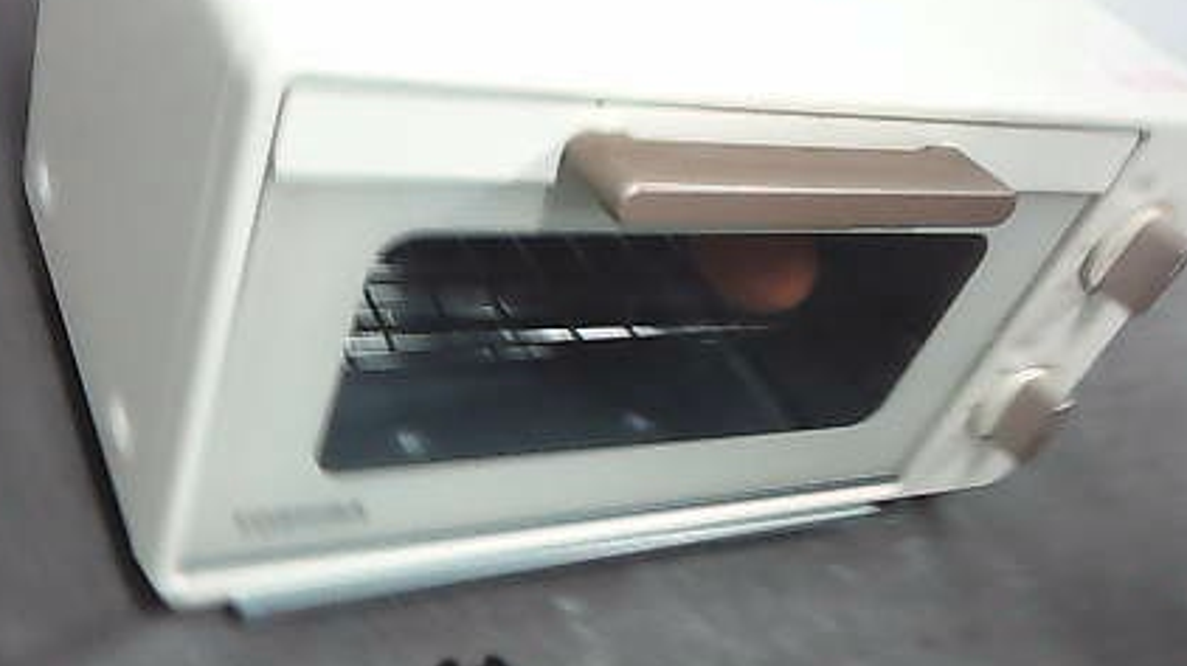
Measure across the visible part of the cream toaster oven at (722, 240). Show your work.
True span ≈ 40.2 cm
Edge pixels: (29, 141), (1149, 301)
Span in the image = √((1149 − 29)² + (301 − 141)²) = 1131 px
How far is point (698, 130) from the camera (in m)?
0.325
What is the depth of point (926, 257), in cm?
43.5
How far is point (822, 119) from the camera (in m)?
0.342
